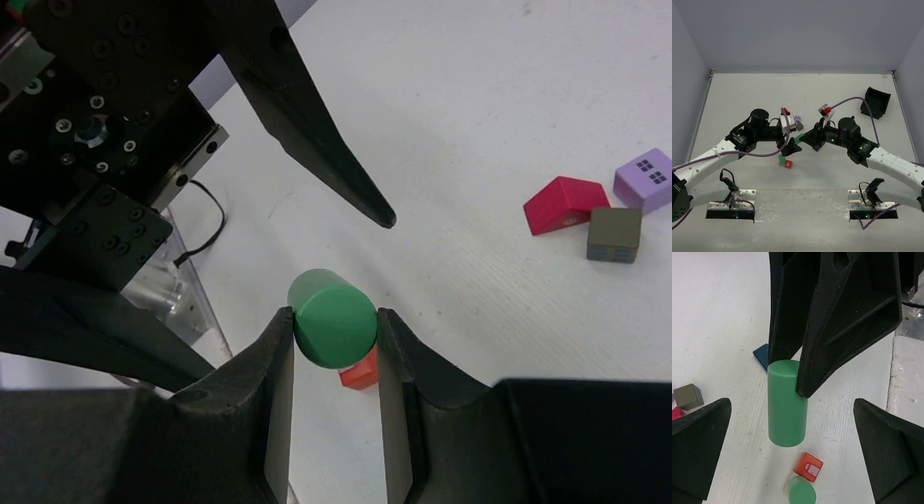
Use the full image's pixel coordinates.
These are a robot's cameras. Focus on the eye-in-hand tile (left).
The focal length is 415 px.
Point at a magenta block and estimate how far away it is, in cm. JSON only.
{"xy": [565, 204], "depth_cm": 29.4}
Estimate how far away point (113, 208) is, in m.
0.154
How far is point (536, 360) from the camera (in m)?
0.289
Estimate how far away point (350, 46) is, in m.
0.524
